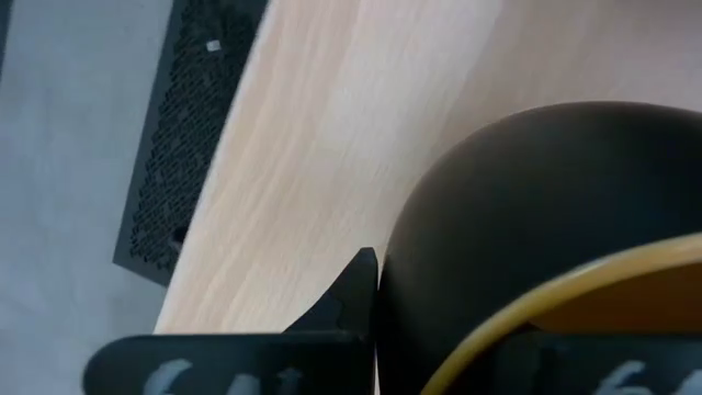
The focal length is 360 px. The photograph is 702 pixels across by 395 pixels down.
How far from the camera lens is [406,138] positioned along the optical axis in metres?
0.149

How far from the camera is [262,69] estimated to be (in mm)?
161

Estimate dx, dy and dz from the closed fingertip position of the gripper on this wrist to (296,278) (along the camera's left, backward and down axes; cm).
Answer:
(3.8, -6.5, 1.9)

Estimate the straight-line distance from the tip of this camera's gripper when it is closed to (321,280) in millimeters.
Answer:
69

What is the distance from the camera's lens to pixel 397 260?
83 millimetres

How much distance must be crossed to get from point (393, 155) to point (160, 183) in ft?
2.191

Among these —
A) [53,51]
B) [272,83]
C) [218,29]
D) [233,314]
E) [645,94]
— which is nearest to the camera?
[645,94]

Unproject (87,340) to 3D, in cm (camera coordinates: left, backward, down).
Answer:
(116.0, -152.4, 60.5)

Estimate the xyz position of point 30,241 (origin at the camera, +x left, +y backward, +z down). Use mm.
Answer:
(1366, -1479, 171)

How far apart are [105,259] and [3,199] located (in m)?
0.511

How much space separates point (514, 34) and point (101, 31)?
1.544 meters

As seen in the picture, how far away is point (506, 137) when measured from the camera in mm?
84

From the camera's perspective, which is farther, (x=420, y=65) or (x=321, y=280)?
(x=321, y=280)

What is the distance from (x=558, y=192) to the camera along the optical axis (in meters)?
0.064

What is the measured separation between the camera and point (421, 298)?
2.68 inches

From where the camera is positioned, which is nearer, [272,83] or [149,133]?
[272,83]

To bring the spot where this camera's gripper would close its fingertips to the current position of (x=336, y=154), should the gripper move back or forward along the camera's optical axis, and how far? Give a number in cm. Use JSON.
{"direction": "forward", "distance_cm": 5.0}

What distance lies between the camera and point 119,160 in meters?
1.323

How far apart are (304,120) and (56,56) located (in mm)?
1622

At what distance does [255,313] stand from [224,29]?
57.5 cm

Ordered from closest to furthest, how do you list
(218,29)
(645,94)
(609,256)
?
(609,256) → (645,94) → (218,29)

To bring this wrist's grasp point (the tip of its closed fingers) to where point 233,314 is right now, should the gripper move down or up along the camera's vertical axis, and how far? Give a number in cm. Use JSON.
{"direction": "down", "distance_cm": 4.0}

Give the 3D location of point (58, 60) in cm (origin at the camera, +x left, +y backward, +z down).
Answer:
(108.1, -128.3, -51.3)

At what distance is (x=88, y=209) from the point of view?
139.4 centimetres

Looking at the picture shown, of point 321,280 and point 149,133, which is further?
point 149,133

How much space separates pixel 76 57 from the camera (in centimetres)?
126.8

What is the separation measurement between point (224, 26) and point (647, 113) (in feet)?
2.168
